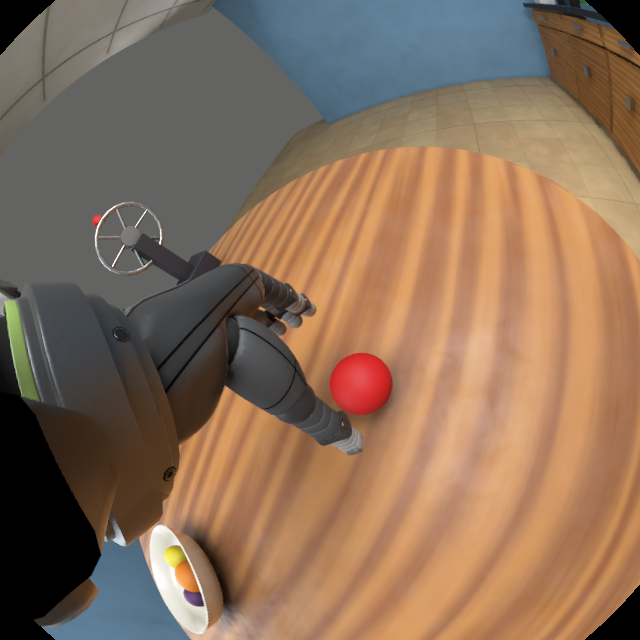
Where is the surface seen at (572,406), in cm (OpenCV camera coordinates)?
(18.6, 6.4, 10.8)

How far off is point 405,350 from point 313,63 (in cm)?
372.0

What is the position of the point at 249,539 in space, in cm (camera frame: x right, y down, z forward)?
(-8.5, 26.3, 21.0)

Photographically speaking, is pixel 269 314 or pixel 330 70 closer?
pixel 269 314

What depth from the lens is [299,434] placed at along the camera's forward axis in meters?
0.242

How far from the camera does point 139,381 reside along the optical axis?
37 millimetres

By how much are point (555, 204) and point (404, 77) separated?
131.00 inches

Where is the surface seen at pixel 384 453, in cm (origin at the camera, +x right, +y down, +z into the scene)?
(5.4, 11.2, 18.5)

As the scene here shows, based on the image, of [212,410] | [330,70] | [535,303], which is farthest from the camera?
[330,70]

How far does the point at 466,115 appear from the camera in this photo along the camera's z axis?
1357 mm

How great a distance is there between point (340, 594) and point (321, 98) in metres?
4.076

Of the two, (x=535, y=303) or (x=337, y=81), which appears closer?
(x=535, y=303)

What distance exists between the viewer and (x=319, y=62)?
1.942 m

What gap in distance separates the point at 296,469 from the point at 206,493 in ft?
0.607

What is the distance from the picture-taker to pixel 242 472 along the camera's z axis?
0.859 ft

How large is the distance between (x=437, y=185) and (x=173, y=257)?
0.528 m

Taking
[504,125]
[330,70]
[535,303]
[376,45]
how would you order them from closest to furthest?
[535,303], [504,125], [376,45], [330,70]

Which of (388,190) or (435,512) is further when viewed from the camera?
(388,190)

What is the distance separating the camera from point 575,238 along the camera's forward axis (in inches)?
5.55

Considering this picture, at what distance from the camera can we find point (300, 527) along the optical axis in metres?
0.190

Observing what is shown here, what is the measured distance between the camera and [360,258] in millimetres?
297

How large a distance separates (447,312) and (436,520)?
0.583ft

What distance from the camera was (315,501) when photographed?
19.7cm
